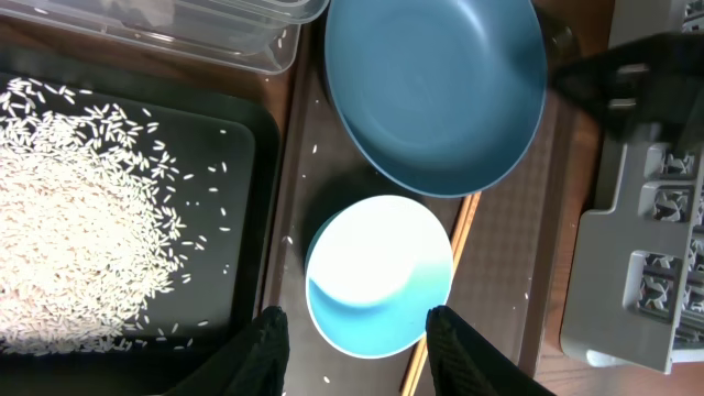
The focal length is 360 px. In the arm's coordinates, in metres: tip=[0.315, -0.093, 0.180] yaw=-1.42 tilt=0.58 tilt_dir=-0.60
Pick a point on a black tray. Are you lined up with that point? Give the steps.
Black tray: pixel (194, 113)
Going straight down, the gripper lands at: (250, 234)
Offset right in the image ≈ -0.038 m
Offset up in the image ≈ 0.085 m
Image right, in the arm's axes = (cos(yaw), sin(yaw)) = (cos(-1.42), sin(-1.42)) = (0.150, -0.989)
Image up, in the arm's axes = (-sin(yaw), cos(yaw)) = (0.989, 0.150)
Move = offset right · image right + offset up · image up = -0.038 · (0.150, -0.989) + 0.085 · (0.989, 0.150) = (0.078, 0.050) m
New position = tip + move = (0.315, -0.093) + (0.078, 0.050) = (0.393, -0.043) m
Distance to move = √(0.078² + 0.050²) = 0.093 m
Lined up (within 0.02 m)? 0.093 ≥ 0.02, so no
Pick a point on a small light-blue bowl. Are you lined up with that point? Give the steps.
Small light-blue bowl: pixel (380, 252)
Going straight down, the gripper lands at: (250, 234)
Offset right in the image ≈ 0.105 m
Offset up in the image ≈ -0.020 m
Image right, in the arm's axes = (cos(yaw), sin(yaw)) = (cos(-1.42), sin(-1.42)) = (0.150, -0.989)
Image up, in the arm's axes = (-sin(yaw), cos(yaw)) = (0.989, 0.150)
Move = offset right · image right + offset up · image up = 0.105 · (0.150, -0.989) + (-0.020) · (0.989, 0.150) = (-0.004, -0.107) m
New position = tip + move = (0.315, -0.093) + (-0.004, -0.107) = (0.311, -0.200) m
Distance to move = √((-0.004)² + (-0.107)²) = 0.107 m
Lined up (within 0.02 m)? 0.107 ≥ 0.02, so no
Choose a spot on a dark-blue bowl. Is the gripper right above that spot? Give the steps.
Dark-blue bowl: pixel (436, 64)
Going straight down, the gripper lands at: (250, 234)
Offset right in the image ≈ 0.160 m
Offset up in the image ≈ 0.145 m
Image right, in the arm's axes = (cos(yaw), sin(yaw)) = (cos(-1.42), sin(-1.42)) = (0.150, -0.989)
Image up, in the arm's axes = (-sin(yaw), cos(yaw)) = (0.989, 0.150)
Move = offset right · image right + offset up · image up = 0.160 · (0.150, -0.989) + 0.145 · (0.989, 0.150) = (0.167, -0.136) m
New position = tip + move = (0.315, -0.093) + (0.167, -0.136) = (0.482, -0.229) m
Distance to move = √(0.167² + (-0.136)²) = 0.215 m
Lined up (within 0.02 m)? 0.215 ≥ 0.02, so no
